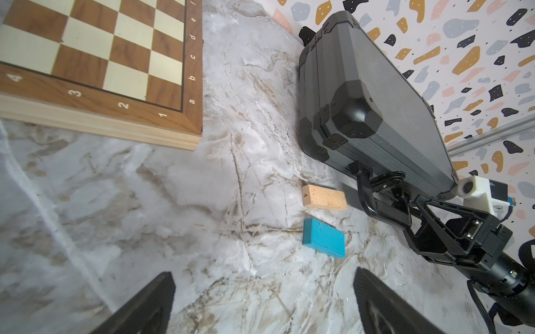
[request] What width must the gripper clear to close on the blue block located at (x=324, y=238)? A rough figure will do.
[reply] For the blue block located at (x=324, y=238), the width is 33 millimeters.
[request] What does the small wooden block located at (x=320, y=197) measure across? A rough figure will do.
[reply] Side to side, the width of the small wooden block located at (x=320, y=197) is about 27 millimeters.
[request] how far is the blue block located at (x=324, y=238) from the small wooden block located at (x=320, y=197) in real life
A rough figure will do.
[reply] The distance of the small wooden block located at (x=320, y=197) from the blue block located at (x=324, y=238) is about 48 millimeters.
